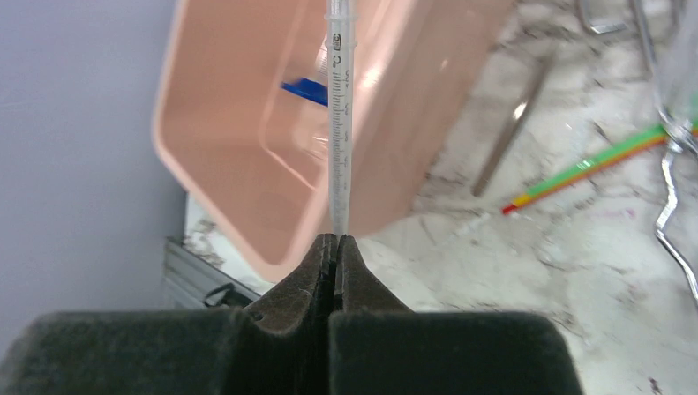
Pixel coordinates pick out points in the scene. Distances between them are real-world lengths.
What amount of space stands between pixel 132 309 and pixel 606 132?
2.261 ft

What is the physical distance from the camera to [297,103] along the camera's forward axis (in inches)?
15.59

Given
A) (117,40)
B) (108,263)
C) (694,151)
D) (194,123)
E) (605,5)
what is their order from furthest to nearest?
(108,263) → (117,40) → (194,123) → (605,5) → (694,151)

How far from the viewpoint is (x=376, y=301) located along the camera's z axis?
3.24 inches

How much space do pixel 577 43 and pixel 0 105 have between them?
603mm

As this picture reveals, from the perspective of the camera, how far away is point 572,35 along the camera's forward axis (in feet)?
0.824

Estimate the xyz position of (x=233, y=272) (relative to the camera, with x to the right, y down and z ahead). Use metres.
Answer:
(-0.157, 0.103, 0.523)

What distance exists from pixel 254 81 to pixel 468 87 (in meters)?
0.196

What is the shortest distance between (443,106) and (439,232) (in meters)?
0.110

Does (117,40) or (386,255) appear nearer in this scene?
(386,255)

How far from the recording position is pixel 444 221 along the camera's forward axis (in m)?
0.318

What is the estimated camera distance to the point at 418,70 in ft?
0.649

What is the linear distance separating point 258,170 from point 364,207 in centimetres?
13.6

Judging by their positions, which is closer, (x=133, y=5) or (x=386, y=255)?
(x=386, y=255)

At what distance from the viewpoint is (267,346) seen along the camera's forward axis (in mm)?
44

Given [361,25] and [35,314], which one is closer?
[361,25]

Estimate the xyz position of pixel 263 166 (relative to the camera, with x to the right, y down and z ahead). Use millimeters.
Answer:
(-80, -29, 358)

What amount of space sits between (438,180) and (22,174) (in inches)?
20.30

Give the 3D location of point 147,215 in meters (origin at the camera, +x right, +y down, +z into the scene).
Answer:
(-0.321, 0.029, 0.612)

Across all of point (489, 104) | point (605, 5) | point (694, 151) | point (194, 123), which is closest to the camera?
point (694, 151)

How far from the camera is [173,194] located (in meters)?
0.634

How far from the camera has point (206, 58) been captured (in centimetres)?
32.3

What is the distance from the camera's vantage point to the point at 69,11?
0.481 m
